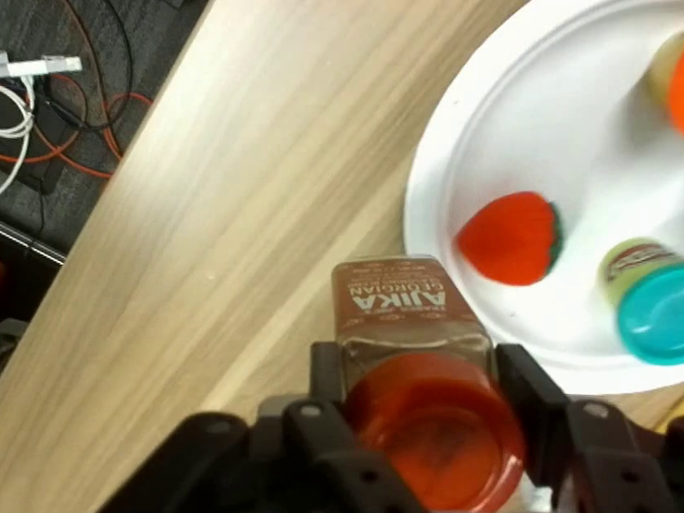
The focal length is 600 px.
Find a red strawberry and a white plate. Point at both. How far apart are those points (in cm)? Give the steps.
Red strawberry: at (512, 237), depth ≈ 30.1 cm
White plate: at (438, 188), depth ≈ 28.9 cm
Gap across the image ≈ 4.6 cm
Depth gap = 30.1 - 28.9 = 1.2 cm
Total distance = sqrt(gap across the image^2 + depth gap^2) = sqrt(4.6^2 + 1.2^2) = 4.8 cm
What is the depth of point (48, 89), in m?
1.367
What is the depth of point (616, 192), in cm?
30.1
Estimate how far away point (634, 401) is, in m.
0.360
